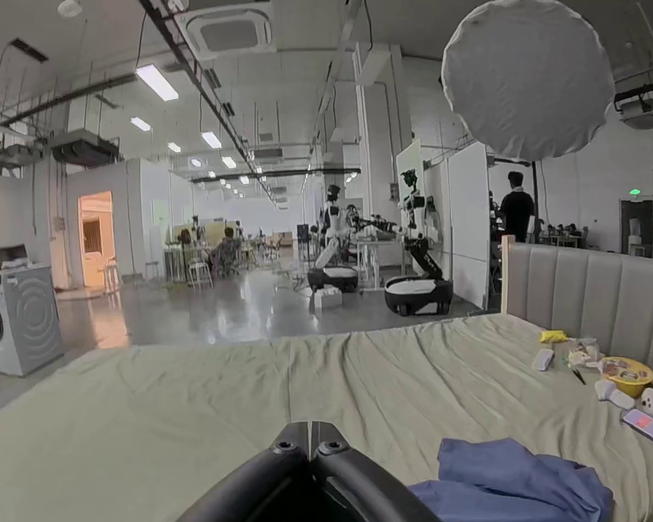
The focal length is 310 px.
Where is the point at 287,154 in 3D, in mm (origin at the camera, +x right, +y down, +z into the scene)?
(-1021, -2852, 8061)

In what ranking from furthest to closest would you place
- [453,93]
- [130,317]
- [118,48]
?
[118,48] > [130,317] > [453,93]

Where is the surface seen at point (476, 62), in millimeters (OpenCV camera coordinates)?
(667, -885, 1121)

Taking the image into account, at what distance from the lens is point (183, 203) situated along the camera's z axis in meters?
7.267

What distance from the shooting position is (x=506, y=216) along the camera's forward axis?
397.4cm

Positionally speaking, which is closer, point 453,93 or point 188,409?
point 188,409

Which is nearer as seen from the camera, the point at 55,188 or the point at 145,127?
the point at 55,188

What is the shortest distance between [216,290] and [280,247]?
2.345 metres

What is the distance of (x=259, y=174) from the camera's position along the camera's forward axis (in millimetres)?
7368

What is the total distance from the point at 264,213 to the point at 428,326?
665.9 cm

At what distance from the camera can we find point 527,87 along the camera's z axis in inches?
43.12

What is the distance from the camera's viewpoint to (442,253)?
4.058 metres

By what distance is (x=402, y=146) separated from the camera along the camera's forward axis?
6.230 meters

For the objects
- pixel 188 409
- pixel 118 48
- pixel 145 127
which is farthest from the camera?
pixel 145 127

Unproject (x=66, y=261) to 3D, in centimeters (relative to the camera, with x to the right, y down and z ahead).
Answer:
(-623.6, -13.1, 586.4)

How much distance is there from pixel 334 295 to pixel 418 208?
1447 mm

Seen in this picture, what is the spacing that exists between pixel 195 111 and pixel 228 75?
1.230m

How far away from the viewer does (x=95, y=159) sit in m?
5.757

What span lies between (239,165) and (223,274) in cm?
298.5

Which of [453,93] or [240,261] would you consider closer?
[453,93]

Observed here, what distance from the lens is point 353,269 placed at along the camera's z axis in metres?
4.498

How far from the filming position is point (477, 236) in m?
3.085

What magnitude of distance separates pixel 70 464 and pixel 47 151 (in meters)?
8.120
